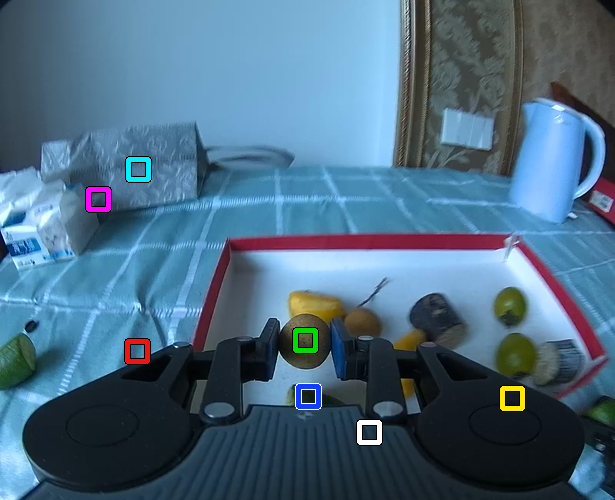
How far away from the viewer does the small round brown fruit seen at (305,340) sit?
About 131 millimetres.
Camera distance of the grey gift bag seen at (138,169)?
Somewhere near 368 millimetres.
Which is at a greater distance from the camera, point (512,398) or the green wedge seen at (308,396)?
That would be the green wedge seen at (308,396).
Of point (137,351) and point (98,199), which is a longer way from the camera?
Point (98,199) is deeper.
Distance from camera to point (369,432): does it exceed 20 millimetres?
Yes
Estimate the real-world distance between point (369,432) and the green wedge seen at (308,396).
~90 millimetres
